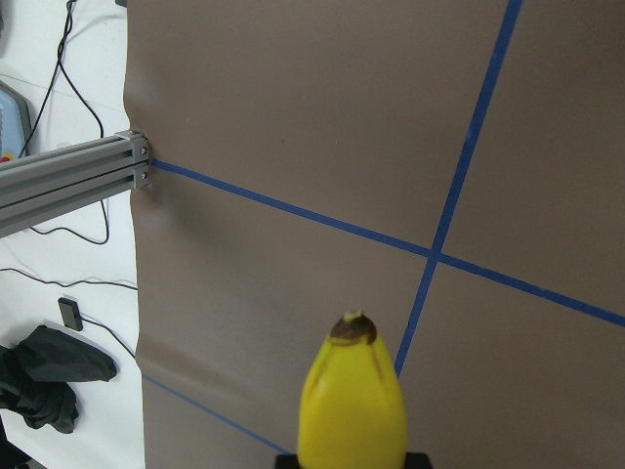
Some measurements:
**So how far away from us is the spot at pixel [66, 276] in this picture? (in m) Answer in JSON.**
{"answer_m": 0.946}

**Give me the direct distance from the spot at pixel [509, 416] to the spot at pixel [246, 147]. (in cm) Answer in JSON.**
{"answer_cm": 41.6}

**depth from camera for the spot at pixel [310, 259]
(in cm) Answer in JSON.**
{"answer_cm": 52.7}

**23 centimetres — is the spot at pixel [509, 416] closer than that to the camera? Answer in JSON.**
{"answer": false}

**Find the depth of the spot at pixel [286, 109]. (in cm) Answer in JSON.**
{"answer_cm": 46.9}

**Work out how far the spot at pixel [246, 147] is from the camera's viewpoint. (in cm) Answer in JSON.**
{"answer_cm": 50.7}

